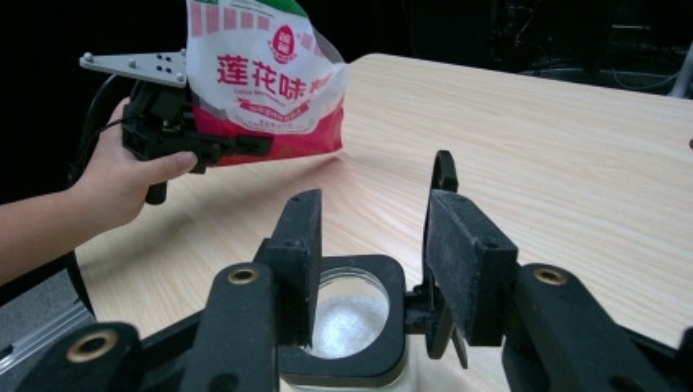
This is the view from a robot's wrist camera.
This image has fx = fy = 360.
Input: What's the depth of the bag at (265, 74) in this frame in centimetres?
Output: Around 31.6 cm.
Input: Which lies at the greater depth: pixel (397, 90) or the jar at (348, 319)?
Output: Pixel (397, 90).
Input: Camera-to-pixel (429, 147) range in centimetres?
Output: Around 43.0 cm.
